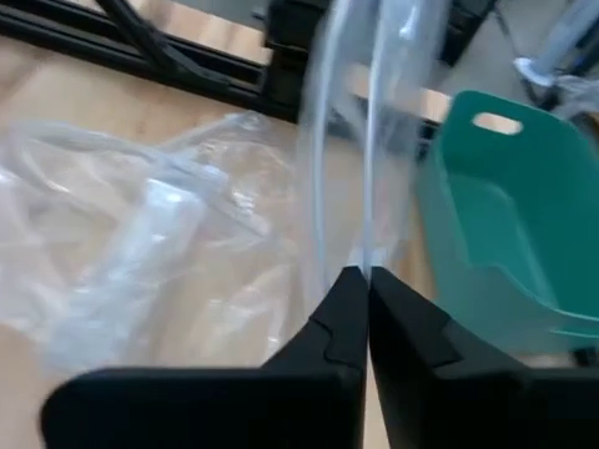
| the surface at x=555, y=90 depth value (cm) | 157.9 |
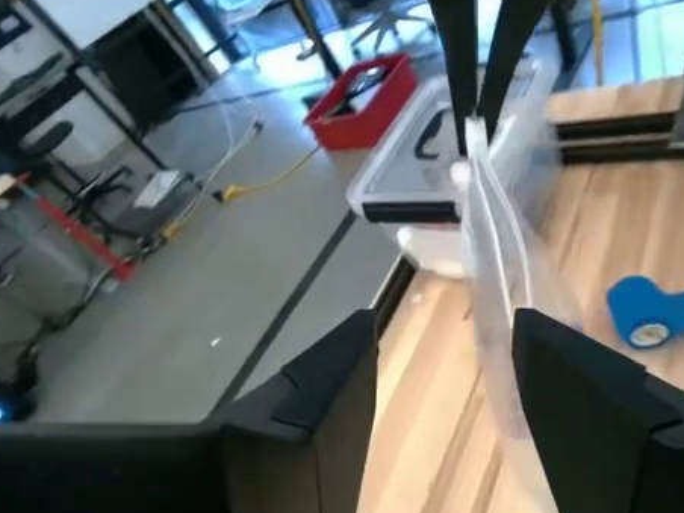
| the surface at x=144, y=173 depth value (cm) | 391.4 |
